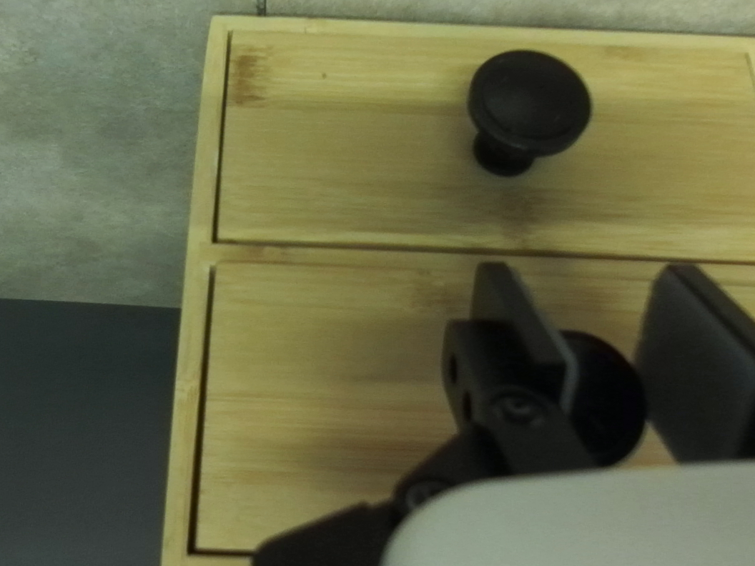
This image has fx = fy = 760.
Input: Suppose the round black knob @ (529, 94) gets nudged to the left in the picture; would it end up more centred?
Output: Yes
Input: Is the round black knob lost if only the right half of the frame is kept?
Output: No
